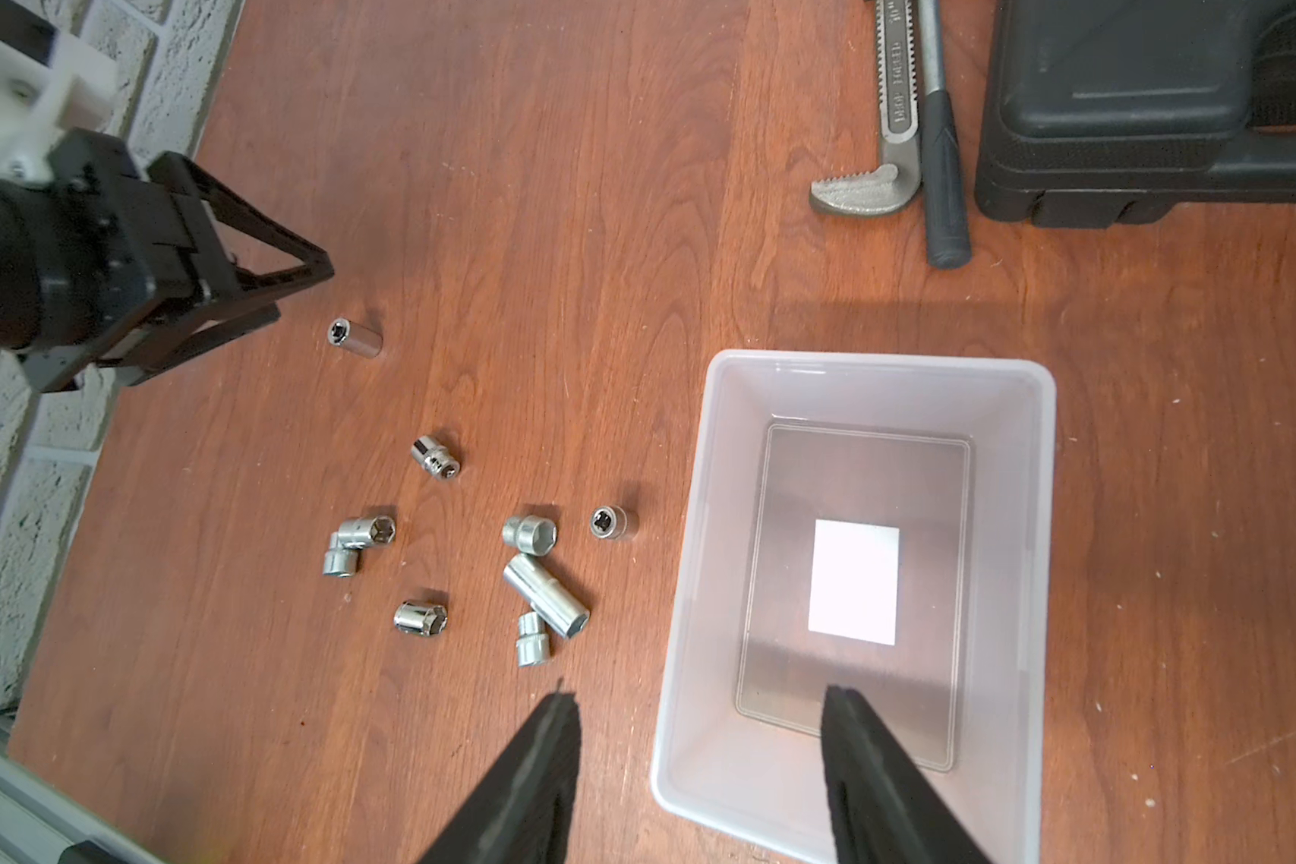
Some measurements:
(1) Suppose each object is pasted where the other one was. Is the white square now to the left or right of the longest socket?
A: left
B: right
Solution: A
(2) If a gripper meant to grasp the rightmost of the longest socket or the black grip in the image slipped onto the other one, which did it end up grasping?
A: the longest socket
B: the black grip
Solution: A
